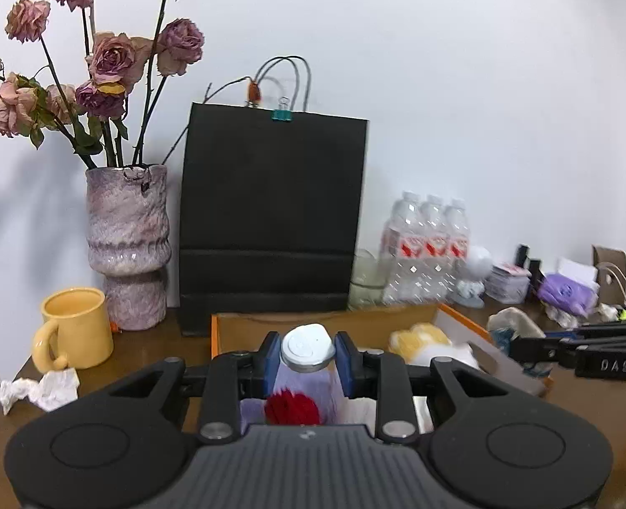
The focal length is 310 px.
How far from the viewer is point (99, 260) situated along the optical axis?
14.18 inches

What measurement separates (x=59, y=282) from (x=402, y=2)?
89.9 cm

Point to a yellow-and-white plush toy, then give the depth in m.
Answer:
(425, 344), 0.349 m

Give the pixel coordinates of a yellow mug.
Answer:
(75,328)

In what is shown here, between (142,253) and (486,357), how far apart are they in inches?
19.11

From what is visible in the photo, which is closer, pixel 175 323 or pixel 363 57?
pixel 175 323

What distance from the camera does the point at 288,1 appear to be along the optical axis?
1.434 ft

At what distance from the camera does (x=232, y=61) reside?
448 mm

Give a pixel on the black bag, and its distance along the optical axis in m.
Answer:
(271, 217), 0.430 m

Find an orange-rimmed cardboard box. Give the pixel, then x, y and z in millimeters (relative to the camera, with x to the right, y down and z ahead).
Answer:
[217, 330], at (-105, 82, 323)

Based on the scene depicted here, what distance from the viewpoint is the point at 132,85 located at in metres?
0.272

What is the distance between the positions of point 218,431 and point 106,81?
34.1 centimetres

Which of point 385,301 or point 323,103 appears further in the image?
point 385,301

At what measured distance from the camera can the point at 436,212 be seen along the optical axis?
597 millimetres

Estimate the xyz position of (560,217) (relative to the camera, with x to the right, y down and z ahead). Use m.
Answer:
(0.811, -0.127, 0.781)

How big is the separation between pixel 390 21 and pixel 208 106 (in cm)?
42.6

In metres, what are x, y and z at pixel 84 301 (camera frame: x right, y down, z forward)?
(-0.324, 0.064, 0.352)

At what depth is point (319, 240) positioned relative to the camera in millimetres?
452

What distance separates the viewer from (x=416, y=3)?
1.617ft

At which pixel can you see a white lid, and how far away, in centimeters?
[308, 348], 13.4 centimeters

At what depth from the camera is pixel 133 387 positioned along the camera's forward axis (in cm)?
7.5

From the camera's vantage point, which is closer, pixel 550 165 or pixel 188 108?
pixel 188 108
